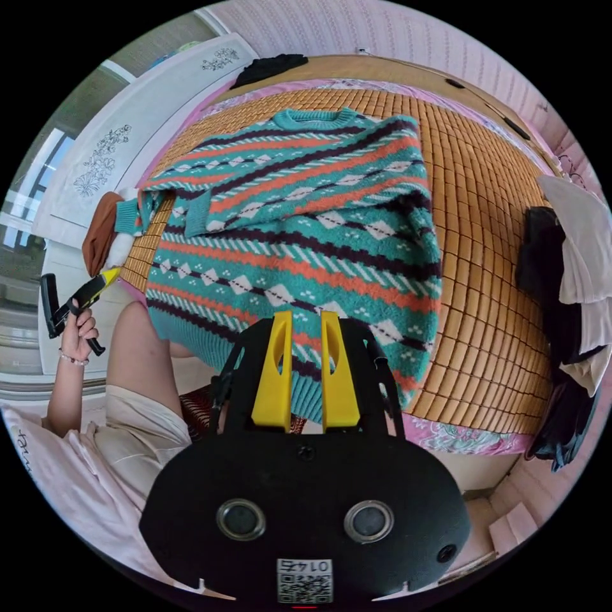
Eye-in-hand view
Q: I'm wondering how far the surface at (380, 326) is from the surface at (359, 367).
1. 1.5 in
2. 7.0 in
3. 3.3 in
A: 2
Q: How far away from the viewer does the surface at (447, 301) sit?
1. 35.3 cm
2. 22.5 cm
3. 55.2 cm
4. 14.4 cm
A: 2
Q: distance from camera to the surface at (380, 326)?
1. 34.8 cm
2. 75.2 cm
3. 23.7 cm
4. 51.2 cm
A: 3
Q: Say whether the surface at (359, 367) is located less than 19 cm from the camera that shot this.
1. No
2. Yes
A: 2
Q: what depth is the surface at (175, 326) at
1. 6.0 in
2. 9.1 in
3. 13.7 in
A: 3
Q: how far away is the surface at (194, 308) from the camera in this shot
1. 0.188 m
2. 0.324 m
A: 2
